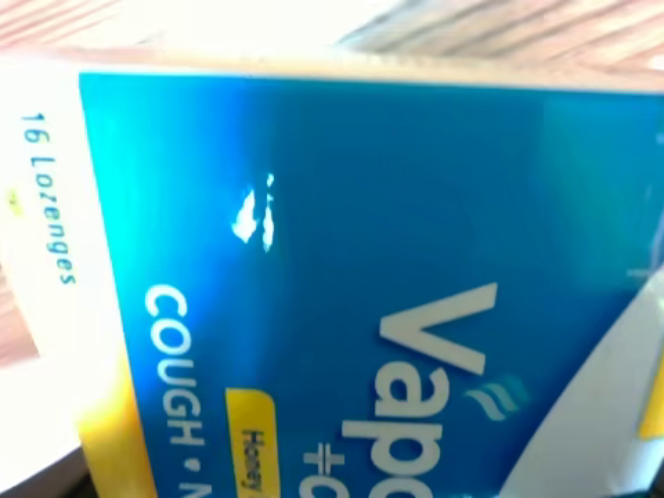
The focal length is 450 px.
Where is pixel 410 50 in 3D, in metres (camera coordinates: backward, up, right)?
(-0.186, 0.084, 0.033)

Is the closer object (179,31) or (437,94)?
(437,94)

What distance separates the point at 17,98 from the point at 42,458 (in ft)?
1.107

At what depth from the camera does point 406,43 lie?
7.29 inches

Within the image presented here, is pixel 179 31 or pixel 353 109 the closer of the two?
pixel 353 109

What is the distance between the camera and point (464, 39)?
182 mm

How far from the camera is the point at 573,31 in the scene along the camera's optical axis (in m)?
0.175

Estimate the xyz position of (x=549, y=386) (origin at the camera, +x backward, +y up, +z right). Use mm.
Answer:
(-55, -17, 28)

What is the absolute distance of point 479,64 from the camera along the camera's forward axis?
0.605 ft

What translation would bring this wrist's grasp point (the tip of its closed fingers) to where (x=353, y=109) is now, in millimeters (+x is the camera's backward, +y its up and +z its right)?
(49, 49, -4)

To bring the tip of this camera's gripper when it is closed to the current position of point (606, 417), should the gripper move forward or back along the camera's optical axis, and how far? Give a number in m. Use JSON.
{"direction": "back", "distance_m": 0.040}

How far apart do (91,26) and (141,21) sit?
0.074ft

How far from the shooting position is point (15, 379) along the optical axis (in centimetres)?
28.0

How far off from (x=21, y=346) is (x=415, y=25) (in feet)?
0.900

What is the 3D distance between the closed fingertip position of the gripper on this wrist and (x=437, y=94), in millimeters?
71

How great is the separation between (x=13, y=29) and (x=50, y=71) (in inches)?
8.07

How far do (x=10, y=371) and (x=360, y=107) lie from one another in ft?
1.033

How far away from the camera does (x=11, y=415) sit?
0.959ft

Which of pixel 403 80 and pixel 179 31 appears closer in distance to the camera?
pixel 403 80

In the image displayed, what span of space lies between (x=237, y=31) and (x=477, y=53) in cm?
10.2

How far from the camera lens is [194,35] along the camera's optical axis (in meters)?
0.195

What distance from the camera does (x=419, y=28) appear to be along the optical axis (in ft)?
0.598

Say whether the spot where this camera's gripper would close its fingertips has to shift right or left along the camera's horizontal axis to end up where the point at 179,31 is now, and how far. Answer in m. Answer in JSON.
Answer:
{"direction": "left", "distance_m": 0.071}

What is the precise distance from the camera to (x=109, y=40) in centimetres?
20.0

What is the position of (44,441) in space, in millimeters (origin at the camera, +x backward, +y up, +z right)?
(-298, -124, -183)
